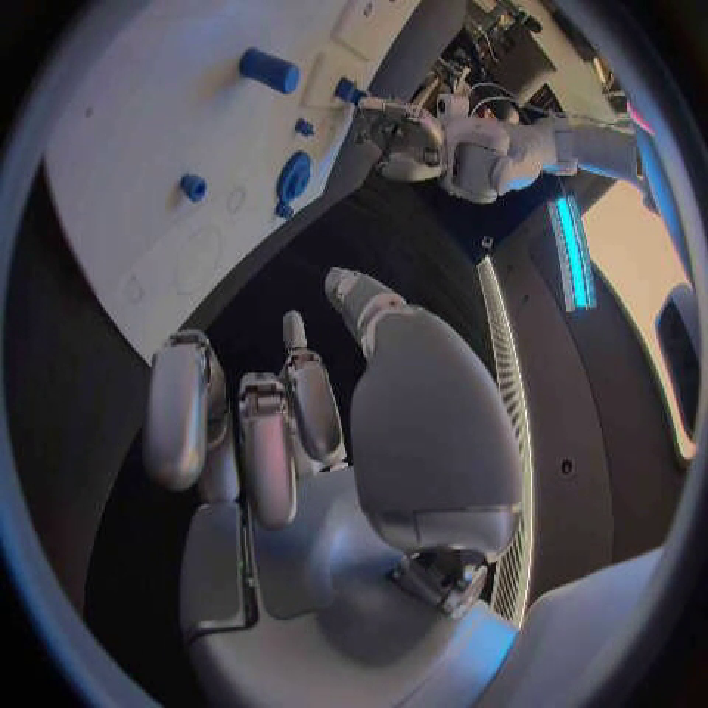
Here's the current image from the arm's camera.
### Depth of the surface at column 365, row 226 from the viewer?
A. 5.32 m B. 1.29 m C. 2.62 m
B

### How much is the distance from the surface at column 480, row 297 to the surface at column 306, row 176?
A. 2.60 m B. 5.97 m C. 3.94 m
A

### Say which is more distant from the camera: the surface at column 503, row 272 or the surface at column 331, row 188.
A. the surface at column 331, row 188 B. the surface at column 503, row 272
B

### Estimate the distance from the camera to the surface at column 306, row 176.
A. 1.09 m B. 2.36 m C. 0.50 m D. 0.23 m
D

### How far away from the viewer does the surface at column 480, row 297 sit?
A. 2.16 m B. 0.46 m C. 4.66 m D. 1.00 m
A

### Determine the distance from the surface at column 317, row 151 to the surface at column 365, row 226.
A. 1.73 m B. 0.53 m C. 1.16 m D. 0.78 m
C

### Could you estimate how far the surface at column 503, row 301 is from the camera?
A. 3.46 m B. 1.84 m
B

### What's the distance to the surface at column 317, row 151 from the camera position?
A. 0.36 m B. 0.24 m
B

